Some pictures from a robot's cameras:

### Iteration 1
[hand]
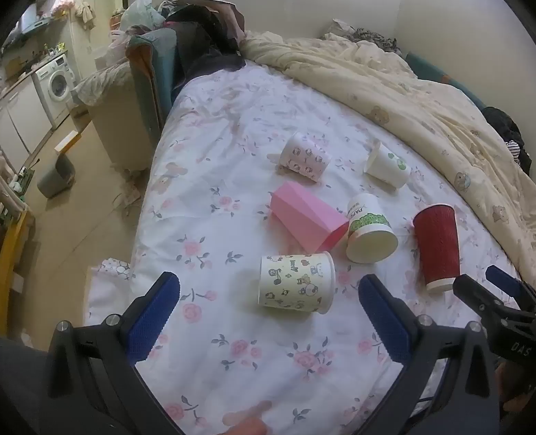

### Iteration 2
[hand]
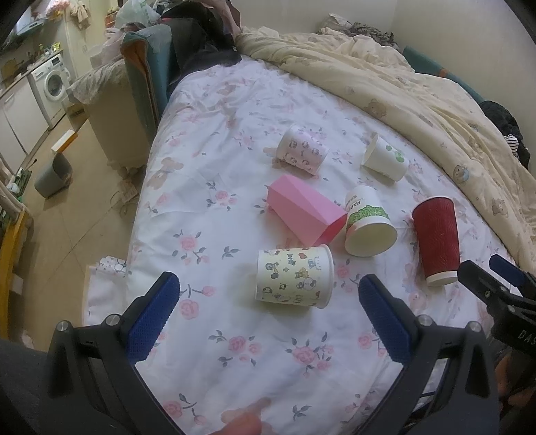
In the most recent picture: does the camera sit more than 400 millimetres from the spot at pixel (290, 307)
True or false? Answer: false
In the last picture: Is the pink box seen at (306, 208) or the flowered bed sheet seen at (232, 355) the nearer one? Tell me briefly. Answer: The flowered bed sheet is closer to the camera.
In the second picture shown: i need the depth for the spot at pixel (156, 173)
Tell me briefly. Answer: Approximately 293 millimetres.
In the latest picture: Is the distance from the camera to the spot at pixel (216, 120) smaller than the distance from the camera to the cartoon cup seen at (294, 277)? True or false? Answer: false
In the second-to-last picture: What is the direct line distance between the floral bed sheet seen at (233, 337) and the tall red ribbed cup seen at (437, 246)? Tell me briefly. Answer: My estimate is 305 millimetres.
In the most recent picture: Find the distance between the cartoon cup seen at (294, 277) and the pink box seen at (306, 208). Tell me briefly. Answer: 85 millimetres
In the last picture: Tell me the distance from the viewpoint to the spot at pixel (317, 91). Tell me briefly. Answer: Around 537 millimetres.
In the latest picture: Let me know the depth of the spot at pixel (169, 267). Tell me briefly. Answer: Around 217 millimetres.
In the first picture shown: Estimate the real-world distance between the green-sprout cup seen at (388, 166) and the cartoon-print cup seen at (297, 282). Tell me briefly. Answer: I get 289 millimetres.
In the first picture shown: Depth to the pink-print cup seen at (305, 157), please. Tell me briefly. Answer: It's roughly 315 millimetres from the lens.
